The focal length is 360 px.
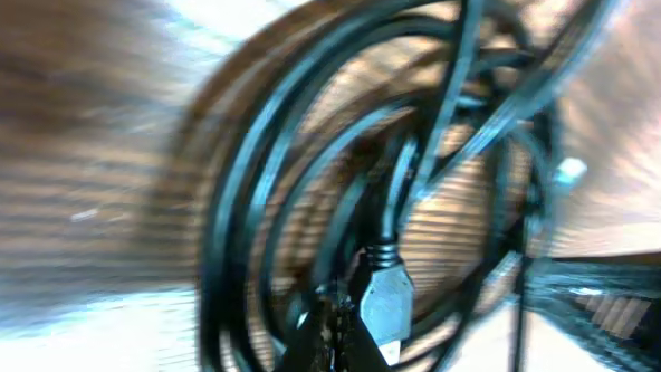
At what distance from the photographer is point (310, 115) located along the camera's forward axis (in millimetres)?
83

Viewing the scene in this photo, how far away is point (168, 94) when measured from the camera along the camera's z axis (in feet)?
0.22

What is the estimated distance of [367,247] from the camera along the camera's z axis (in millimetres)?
95

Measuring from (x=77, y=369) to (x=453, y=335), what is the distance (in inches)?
5.08

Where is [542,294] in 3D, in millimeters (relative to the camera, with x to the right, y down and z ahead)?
(89, 45, 148)

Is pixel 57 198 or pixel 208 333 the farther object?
pixel 208 333

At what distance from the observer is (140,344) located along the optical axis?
88mm

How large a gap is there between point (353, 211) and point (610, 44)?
12.0cm

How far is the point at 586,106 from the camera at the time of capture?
0.15m

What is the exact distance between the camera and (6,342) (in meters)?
0.07

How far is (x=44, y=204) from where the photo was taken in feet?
0.21

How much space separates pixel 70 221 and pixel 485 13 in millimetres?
106

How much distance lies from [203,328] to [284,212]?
1.45 inches

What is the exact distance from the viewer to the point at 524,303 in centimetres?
15.1

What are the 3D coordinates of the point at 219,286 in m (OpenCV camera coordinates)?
(-0.027, 0.024, 0.087)

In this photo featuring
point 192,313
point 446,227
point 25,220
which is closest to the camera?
point 25,220

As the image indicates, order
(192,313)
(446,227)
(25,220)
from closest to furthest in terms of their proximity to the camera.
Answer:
(25,220) → (192,313) → (446,227)

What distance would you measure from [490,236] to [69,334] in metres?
0.14

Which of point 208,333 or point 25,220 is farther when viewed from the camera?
point 208,333

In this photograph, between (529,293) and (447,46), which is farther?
(529,293)

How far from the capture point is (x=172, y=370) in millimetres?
97

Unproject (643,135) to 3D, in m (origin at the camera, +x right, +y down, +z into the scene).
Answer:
(0.171, -0.027, 0.193)
